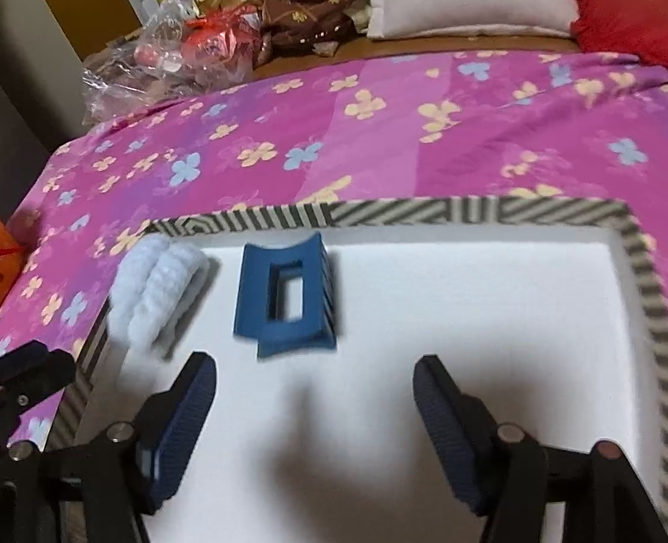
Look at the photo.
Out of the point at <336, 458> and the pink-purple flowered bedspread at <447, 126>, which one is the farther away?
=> the pink-purple flowered bedspread at <447, 126>
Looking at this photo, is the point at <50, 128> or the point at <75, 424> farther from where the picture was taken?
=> the point at <50, 128>
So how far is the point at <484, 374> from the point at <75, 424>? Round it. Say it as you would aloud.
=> ten inches
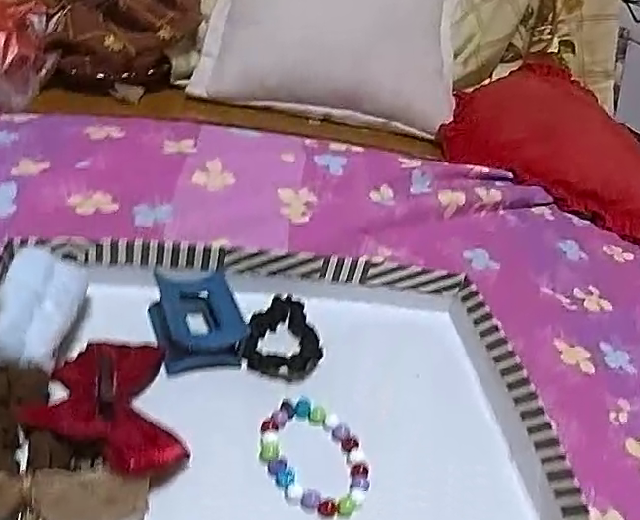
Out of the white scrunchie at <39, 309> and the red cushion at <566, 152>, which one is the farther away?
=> the red cushion
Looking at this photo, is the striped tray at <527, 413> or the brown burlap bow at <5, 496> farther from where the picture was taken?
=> the striped tray
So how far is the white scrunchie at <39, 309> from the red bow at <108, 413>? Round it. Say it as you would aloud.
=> three inches
